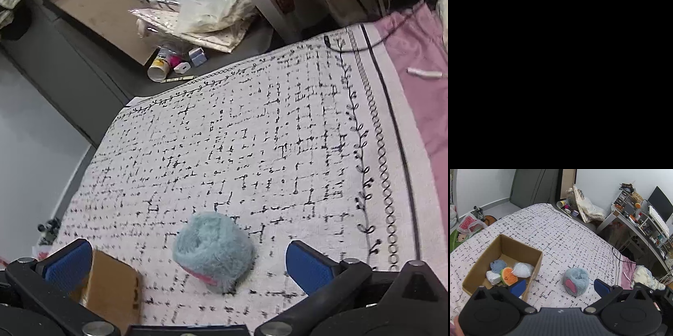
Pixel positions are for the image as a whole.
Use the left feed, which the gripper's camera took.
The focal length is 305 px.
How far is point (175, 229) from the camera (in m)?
0.452
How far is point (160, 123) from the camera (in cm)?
69.5
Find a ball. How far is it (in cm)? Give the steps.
Position in the image: (212, 249)
Opposite edges: (194, 276), (236, 223)
Span in pixels = √((236 − 194)² + (276 − 223)²) = 68 px
True span ≈ 7.5 cm
Distance = focal length × true span ÷ span in pixels = 305 × 7.5 ÷ 68 = 33.6 cm
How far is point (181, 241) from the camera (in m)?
0.354
